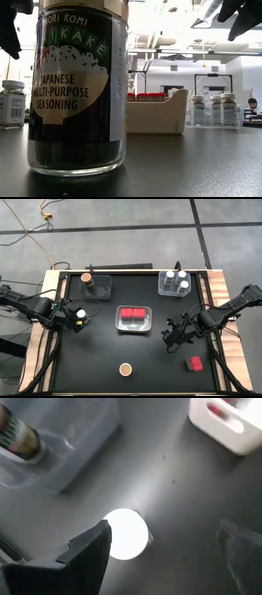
Which object lies further away from the lens, pixel [60, 467] or the white-lidded jar at [126, 533]?
Answer:
Pixel [60, 467].
Could you estimate how far pixel [212, 505] is from the camera? A rough figure will do.
Answer:
26 centimetres.
I want to know how far pixel [140, 546] is from the camera. A rough figure will do.
Answer:
15 centimetres.
How far away from the viewer does pixel [119, 435] sit? A rough figure will do.
Answer:
31 centimetres.
i need the depth for pixel [120, 522]
A rough figure will do.
Answer:
16 centimetres.
Could you estimate how far pixel [129, 552] is from the camera? A rough figure will do.
Answer:
15 centimetres.
what depth is pixel [110, 422] at
A rough figure will do.
Answer:
28 centimetres.
